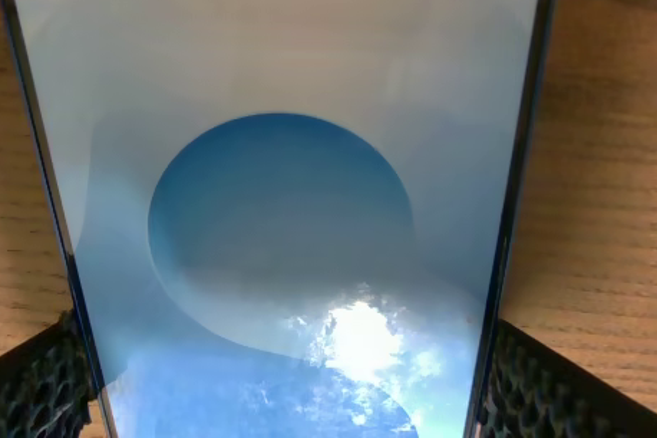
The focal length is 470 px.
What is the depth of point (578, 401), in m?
0.066
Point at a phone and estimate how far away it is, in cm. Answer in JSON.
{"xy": [280, 66], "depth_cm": 6.5}
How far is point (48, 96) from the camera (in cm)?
6.7
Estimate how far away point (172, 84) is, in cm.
6.6
